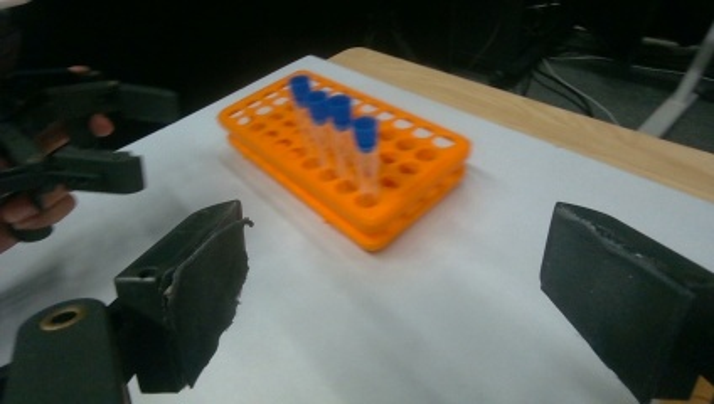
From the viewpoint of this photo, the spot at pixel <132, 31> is 2.5 ft away.
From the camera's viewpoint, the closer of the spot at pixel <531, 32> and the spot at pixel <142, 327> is the spot at pixel <142, 327>.
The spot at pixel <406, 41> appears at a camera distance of 5.0 ft.
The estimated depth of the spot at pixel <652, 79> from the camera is 5.0 ft.
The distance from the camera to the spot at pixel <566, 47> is 5.8 ft.
